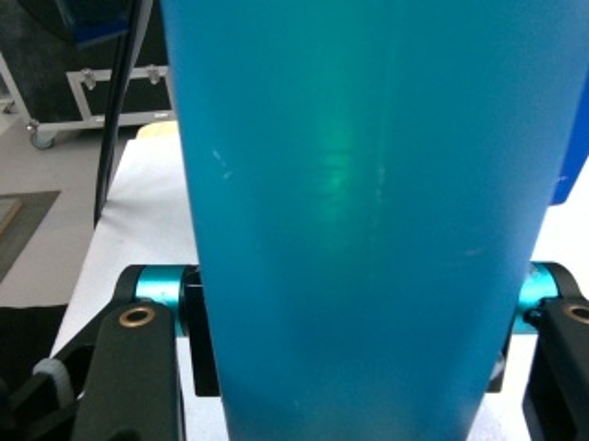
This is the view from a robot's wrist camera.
[request] Distance from the point located at [363, 210] to the spot at pixel [153, 370]? Answer in centimeters.
[reply] 3.7cm
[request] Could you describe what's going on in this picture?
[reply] A large, smooth object fills the middle of the view, with dark gripper parts on either side of it. Behind it are a pale work surface and a grey floor, and a black case with metal edging stands in the upper left.
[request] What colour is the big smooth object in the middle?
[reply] It is teal blue.
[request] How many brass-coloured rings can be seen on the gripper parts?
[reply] Two rings.
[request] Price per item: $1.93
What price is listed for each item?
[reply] The listed price is $1.93 per item.
